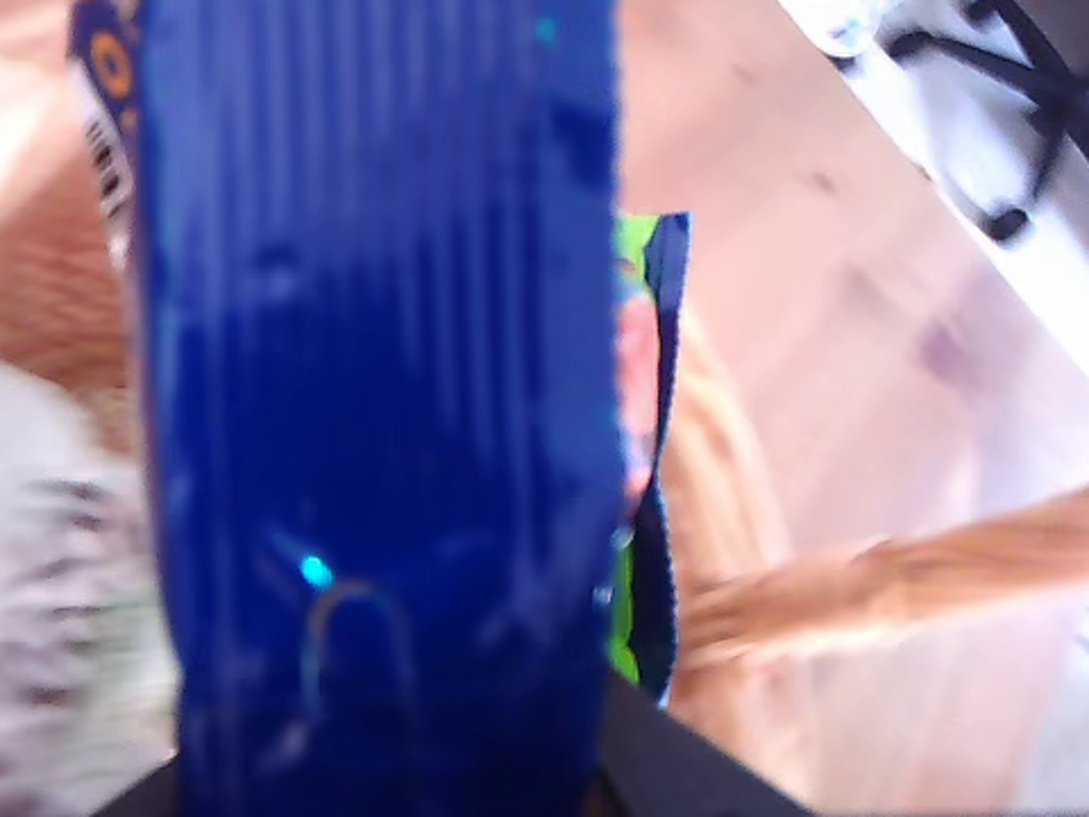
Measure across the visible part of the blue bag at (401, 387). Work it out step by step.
Physical size ≈ 3.0 cm
Endpoints: (145, 392), (617, 383)
Size in pixels = √((617 - 145)² + (392 - 383)²) = 472 px
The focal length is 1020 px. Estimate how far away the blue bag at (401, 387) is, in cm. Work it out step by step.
Distance from the camera = focal length × physical size / size in pixels = 1020 × 3.0 / 472 = 6.5 cm
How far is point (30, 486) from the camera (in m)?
0.18
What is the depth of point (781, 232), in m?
0.44
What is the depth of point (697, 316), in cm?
39.3
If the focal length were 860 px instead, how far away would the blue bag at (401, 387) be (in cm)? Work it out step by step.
Distance from the camera = focal length × physical size / size in pixels = 860 × 3.0 / 472 = 5.5 cm
